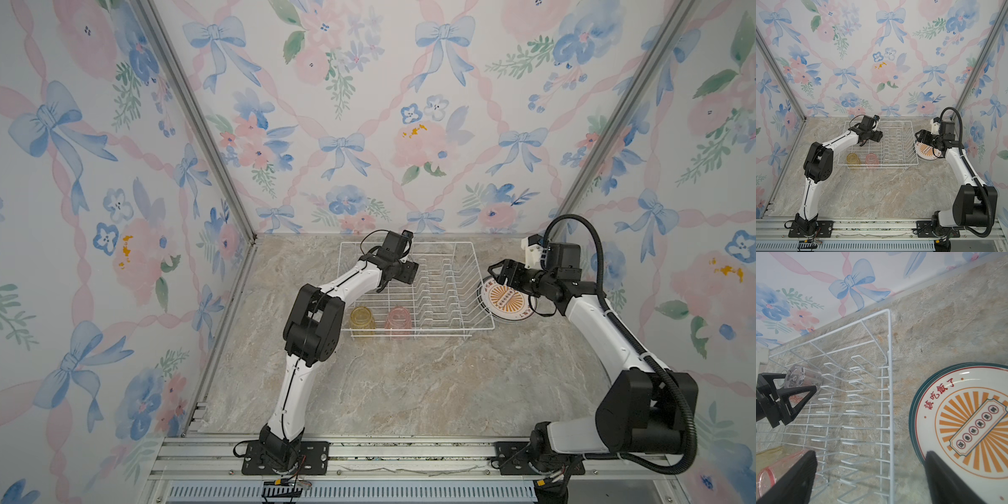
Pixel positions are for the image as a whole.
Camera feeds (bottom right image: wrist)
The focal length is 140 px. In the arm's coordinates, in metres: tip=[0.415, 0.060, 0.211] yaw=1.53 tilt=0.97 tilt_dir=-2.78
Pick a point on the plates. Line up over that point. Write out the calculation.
Plates: at (985, 426)
Going straight down, the gripper lands at: (918, 447)
Offset right in the image ~ 0.092 m
Offset up in the image ~ 0.026 m
Image right, in the arm's axes = (cos(yaw), sin(yaw)) = (cos(1.53), sin(1.53)) = (0.041, 0.999)
Image up, in the arm's axes = (-sin(yaw), cos(yaw)) = (-0.999, 0.041)
Move = offset right * image right + offset up * image up = 0.092 * (0.041, 0.999) + 0.026 * (-0.999, 0.041) = (-0.022, 0.093) m
New position = tip + move = (0.415, 0.060) + (-0.022, 0.093) = (0.393, 0.153) m
Length of the move = sqrt((-0.022)**2 + 0.093**2) = 0.096 m
Already lined up (within 0.02 m)? 0.096 >= 0.02, so no
